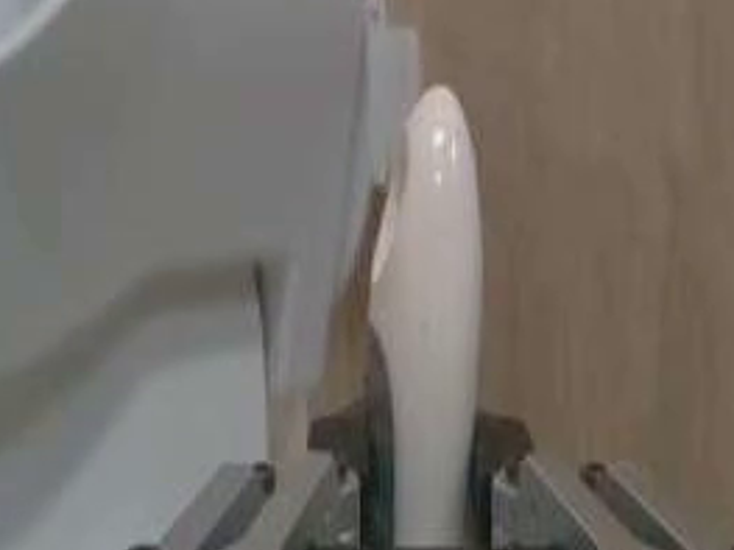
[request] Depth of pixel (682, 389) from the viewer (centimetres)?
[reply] 54.5 cm
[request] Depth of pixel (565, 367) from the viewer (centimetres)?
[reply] 60.3 cm
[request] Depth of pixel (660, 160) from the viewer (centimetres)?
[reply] 54.4 cm
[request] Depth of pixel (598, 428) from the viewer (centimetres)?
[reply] 58.9 cm
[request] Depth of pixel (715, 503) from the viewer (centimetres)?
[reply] 53.7 cm
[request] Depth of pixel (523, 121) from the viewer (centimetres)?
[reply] 61.2 cm
